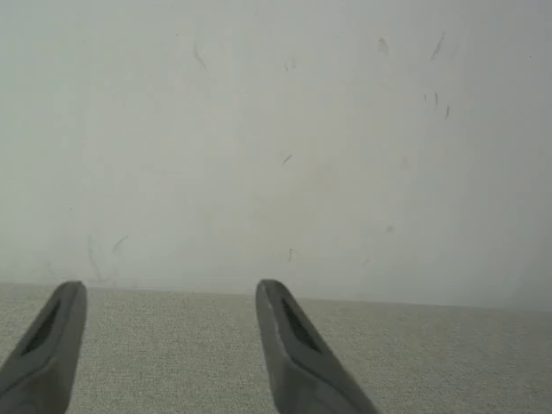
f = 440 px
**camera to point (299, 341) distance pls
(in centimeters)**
7.9 cm

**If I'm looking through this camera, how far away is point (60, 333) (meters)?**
0.075 m

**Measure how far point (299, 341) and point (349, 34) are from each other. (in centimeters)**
48.7 cm

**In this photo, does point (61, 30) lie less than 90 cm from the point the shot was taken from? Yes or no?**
yes

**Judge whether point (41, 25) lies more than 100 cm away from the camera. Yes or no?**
no

